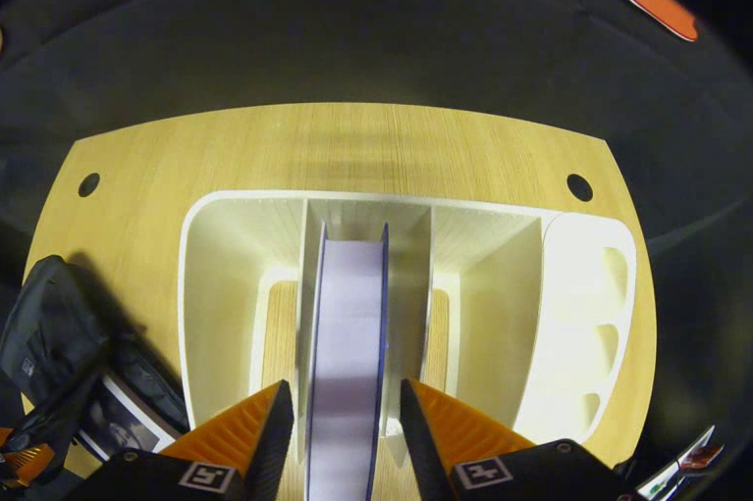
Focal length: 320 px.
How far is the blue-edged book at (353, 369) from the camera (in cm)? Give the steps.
Real size ~ 3.0 cm
Opposite edges: (310, 367), (383, 372)
Size in the image = sqrt((383 - 310)**2 + (372 - 367)**2) = 73 px
Distance from the camera = focal length * real size / size in the image = 320 * 3.0 / 73 = 13.2 cm
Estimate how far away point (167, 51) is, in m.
0.261
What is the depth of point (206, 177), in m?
0.416
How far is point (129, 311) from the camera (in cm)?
36.8
